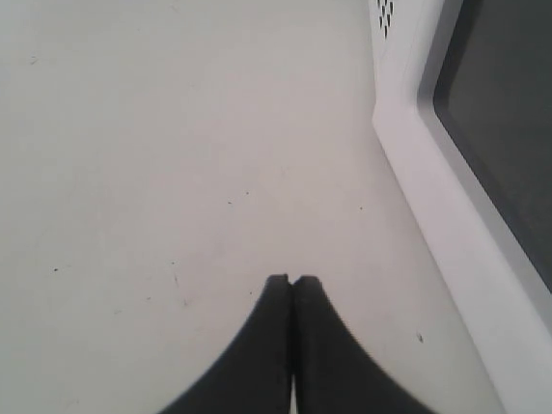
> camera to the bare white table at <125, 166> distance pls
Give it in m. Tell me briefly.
Roughly 0.342 metres from the viewpoint.
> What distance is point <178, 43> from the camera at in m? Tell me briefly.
About 0.479 metres from the camera.
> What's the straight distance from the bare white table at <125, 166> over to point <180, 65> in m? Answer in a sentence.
It's about 0.152 metres.
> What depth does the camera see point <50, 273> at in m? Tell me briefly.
Looks like 0.272 metres.
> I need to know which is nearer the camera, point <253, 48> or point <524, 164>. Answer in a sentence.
That's point <524, 164>.
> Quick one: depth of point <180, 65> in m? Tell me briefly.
Close to 0.450 metres.
